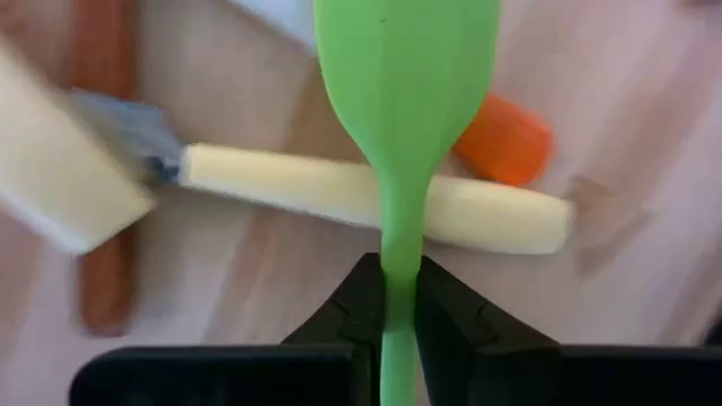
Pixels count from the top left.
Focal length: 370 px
> Depth of the bright green spatula at (x=403, y=91) from the viewer?
a. 8.8 in b. 5.2 in c. 3.0 in d. 15.0 in
c.
> From where this photo was taken, how far away is the spot at pixel (x=702, y=161)?
a. 5.3 in b. 3.3 in
a.
> I'd like the distance from the camera to the spot at pixel (x=583, y=297).
a. 5.5 in b. 1.8 in c. 1.0 in d. 3.1 in
a.
> Range to the spot at pixel (x=254, y=337)?
a. 4.4 in b. 7.0 in
a.
> checking depth order, the spot at pixel (x=367, y=144) or the spot at pixel (x=239, y=343) nearer the camera?
a. the spot at pixel (x=367, y=144) b. the spot at pixel (x=239, y=343)
a.
> closer one? the spot at pixel (x=35, y=124) / the spot at pixel (x=574, y=283)
a. the spot at pixel (x=35, y=124) b. the spot at pixel (x=574, y=283)
a.
